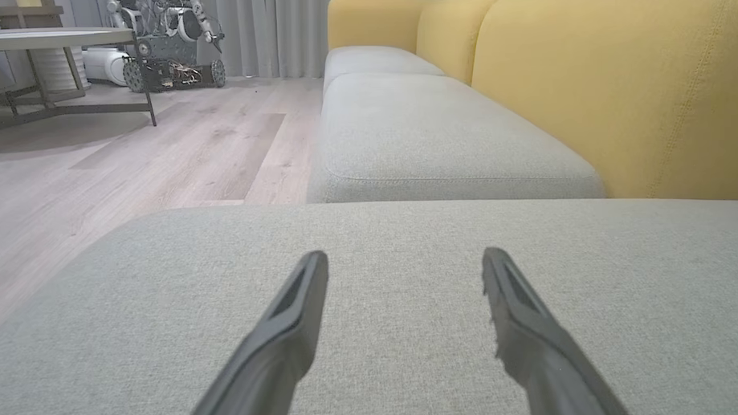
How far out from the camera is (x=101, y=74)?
3090mm

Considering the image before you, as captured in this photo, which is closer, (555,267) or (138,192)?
(555,267)

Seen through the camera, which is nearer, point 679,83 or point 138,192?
point 679,83

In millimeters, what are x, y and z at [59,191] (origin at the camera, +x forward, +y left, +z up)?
(1401, 1056, 54)

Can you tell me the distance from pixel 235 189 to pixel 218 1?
2.67 metres

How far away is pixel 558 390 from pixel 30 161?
2109 mm

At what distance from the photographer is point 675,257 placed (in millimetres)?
357

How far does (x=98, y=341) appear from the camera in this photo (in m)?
0.29

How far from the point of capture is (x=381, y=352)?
10.40 inches

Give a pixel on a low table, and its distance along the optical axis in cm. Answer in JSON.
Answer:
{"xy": [33, 41], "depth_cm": 163.1}

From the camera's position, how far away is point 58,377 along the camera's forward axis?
26.1cm

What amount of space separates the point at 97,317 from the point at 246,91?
3.00 meters

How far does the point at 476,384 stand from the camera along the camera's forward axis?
0.24 meters

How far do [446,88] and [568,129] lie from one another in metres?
0.50

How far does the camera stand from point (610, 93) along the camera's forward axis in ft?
2.50

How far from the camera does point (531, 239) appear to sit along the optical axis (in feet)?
1.29

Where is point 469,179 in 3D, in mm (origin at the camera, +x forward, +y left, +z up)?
(679, -176, 49)

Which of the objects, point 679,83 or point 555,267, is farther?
point 679,83
